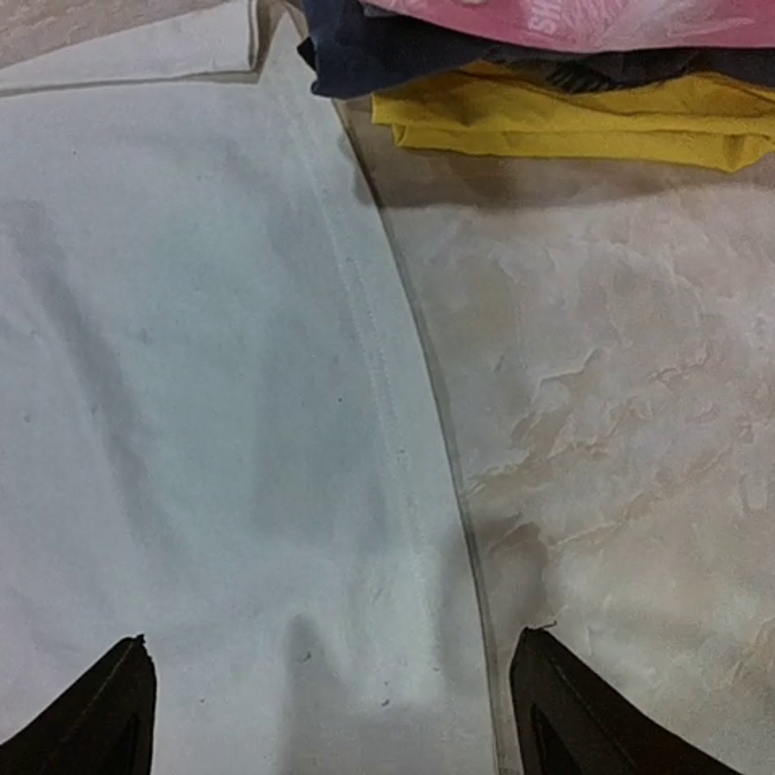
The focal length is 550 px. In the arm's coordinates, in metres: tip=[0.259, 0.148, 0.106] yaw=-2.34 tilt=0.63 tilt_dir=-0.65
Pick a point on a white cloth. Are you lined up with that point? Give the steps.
White cloth: pixel (121, 396)
Spot straight below the gripper: (356, 583)
Error right in the image: about -0.090 m
Error up in the image: about 0.071 m
Image right, in the arm's axes = (cos(yaw), sin(yaw)) = (cos(-2.34), sin(-2.34)) = (-0.696, -0.718)
Image up, in the arm's axes = (-sin(yaw), cos(yaw)) = (0.718, -0.696)
Move = error right * image right + error up * image up = -0.090 * (-0.696, -0.718) + 0.071 * (0.718, -0.696) = (0.114, 0.015) m
New position = tip + move = (0.259, 0.148) + (0.114, 0.015) = (0.373, 0.163) m
Length of the move = sqrt(0.114^2 + 0.015^2) = 0.115 m
Lined up (within 0.02 m)? 0.115 >= 0.02, so no
